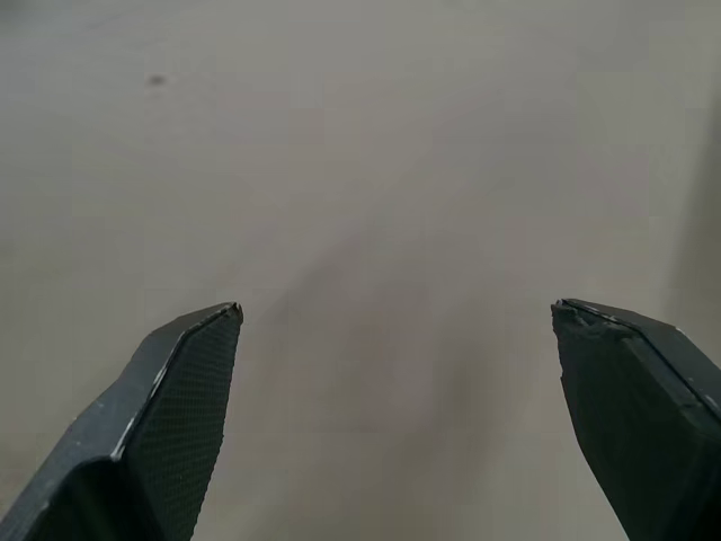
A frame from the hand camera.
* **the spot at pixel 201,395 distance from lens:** 8cm
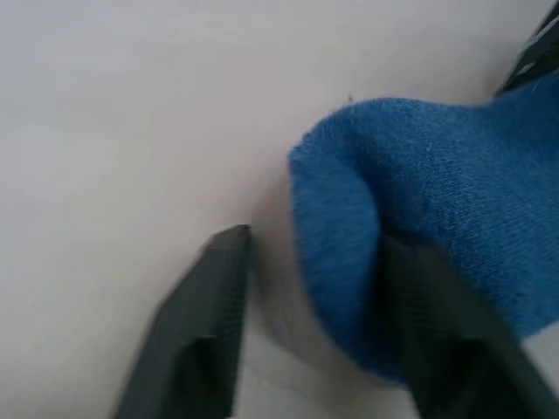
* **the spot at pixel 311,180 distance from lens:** 9cm
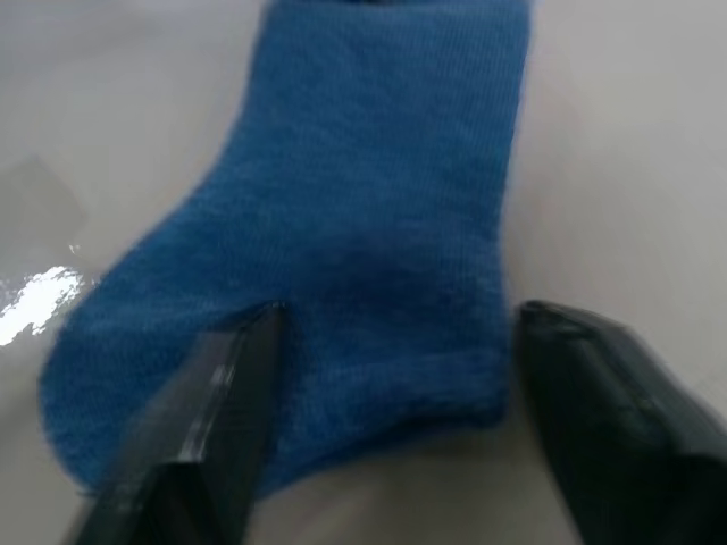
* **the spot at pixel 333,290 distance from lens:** 10cm
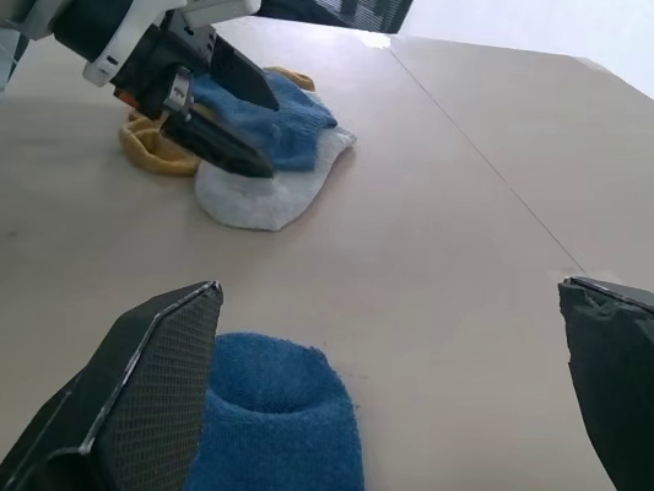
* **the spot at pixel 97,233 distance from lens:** 27cm
